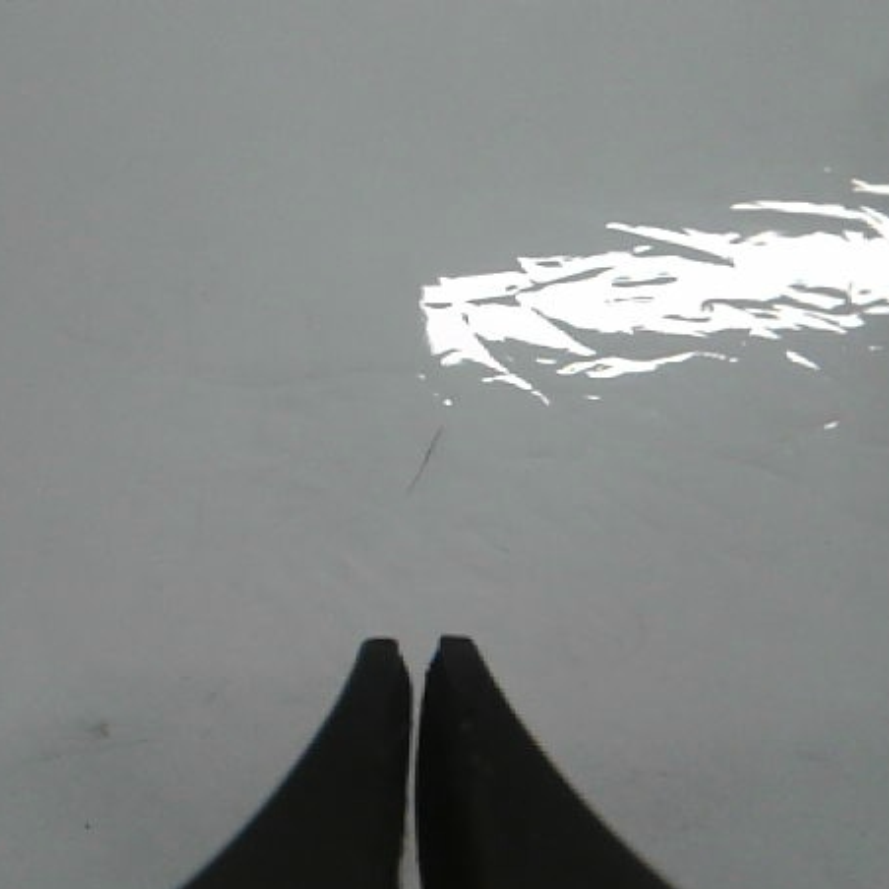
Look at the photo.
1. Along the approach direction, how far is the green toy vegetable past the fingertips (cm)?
I don't see the green toy vegetable anywhere in the frame.
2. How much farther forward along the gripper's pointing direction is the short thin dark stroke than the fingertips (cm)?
Approximately 10.1 centimeters
